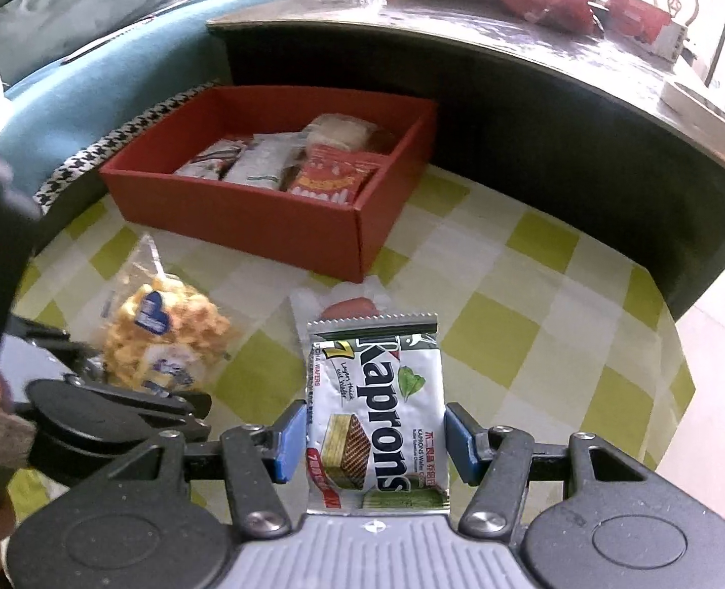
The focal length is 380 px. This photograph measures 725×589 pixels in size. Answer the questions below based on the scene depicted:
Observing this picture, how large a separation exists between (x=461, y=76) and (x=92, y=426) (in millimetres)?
342

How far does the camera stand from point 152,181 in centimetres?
27.3

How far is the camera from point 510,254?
0.932ft

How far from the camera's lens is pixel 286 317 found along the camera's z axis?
264 mm

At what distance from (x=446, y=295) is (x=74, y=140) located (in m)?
0.410

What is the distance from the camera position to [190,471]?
82 mm

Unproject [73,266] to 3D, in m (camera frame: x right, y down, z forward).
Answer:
(-0.307, -0.036, 0.314)

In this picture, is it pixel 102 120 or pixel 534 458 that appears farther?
pixel 102 120

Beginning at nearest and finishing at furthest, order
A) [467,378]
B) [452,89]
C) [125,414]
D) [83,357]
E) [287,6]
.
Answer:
[125,414]
[83,357]
[467,378]
[452,89]
[287,6]

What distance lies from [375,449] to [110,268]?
0.319 metres

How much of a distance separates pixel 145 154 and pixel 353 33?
0.245 meters

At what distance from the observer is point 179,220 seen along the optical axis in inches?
11.96

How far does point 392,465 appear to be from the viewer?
4.88 inches

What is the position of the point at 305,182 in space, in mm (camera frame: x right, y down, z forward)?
(-46, -91, 293)

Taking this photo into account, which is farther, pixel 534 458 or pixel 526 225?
pixel 526 225

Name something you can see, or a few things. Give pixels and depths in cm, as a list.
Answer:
- teal sofa (92, 86): 29.9 cm
- dark curved table (523, 71): 24.1 cm

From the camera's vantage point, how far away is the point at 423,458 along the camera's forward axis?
12.4 cm

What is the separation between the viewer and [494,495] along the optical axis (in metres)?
0.062
